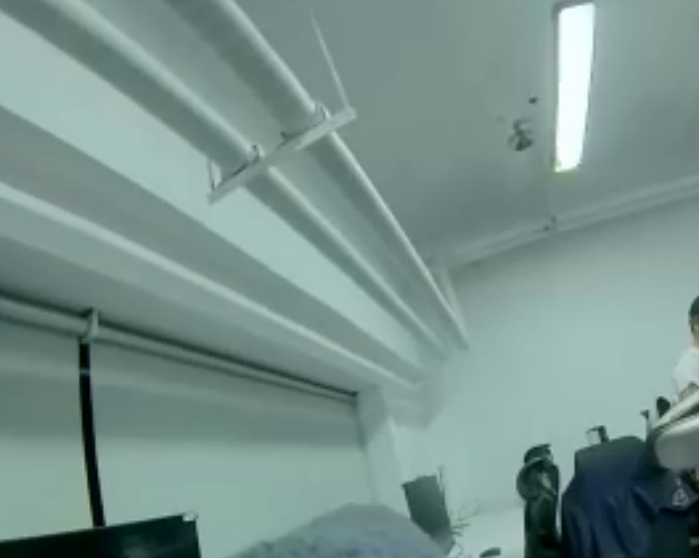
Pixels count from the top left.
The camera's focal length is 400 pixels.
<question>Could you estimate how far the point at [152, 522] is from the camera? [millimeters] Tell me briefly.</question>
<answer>From where the picture was taken, the point at [152, 522] is about 468 mm away.</answer>
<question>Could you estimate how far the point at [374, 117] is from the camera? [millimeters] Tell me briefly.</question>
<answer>From where the picture was taken, the point at [374, 117] is about 2465 mm away.</answer>
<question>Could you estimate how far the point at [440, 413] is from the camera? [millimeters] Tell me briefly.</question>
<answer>From where the picture was taken, the point at [440, 413] is about 2984 mm away.</answer>
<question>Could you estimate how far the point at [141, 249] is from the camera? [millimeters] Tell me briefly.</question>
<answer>From where the picture was taken, the point at [141, 249] is about 1090 mm away.</answer>
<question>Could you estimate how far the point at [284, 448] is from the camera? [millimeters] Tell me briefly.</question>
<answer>From where the picture was taken, the point at [284, 448] is about 1546 mm away.</answer>
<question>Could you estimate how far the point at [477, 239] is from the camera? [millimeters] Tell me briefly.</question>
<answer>From where the picture was taken, the point at [477, 239] is about 3292 mm away.</answer>
